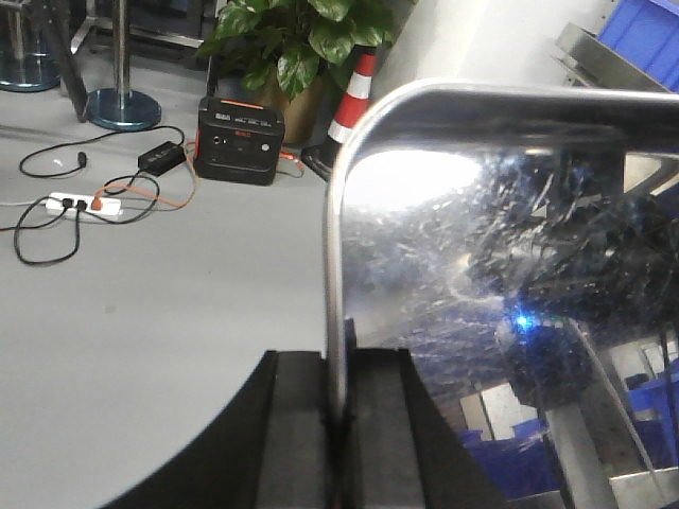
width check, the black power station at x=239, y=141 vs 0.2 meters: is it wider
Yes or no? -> yes
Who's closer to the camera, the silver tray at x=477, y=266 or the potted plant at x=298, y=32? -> the silver tray
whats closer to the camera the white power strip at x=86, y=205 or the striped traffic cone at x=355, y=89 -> the white power strip
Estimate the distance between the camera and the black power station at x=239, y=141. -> 1.82 meters
